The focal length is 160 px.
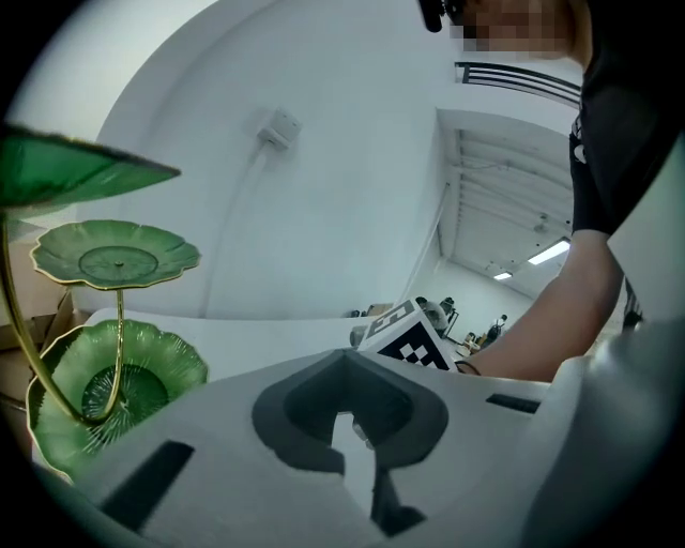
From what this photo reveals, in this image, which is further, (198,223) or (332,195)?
(332,195)

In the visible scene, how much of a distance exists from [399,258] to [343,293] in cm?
72.5

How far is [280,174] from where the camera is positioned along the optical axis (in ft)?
1.31

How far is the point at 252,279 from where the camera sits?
46.7cm

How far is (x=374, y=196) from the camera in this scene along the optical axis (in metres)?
0.74

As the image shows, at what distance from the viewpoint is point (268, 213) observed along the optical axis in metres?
0.42

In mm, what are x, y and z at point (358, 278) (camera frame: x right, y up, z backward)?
(99, -45, -954)

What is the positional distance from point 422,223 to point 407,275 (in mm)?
619

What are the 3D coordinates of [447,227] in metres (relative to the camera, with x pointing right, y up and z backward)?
(2.183, 0.898, -2.911)

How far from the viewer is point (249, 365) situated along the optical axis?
264mm

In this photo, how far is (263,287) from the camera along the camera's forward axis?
20.00 inches

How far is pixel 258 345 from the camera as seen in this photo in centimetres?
32.7

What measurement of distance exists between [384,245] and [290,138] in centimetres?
83.1

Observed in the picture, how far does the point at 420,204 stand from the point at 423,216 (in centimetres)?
23.1

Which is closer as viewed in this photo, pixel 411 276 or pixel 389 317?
pixel 389 317

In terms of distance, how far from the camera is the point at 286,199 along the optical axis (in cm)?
44.5

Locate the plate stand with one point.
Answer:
(117, 257)

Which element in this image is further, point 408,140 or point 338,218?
point 408,140
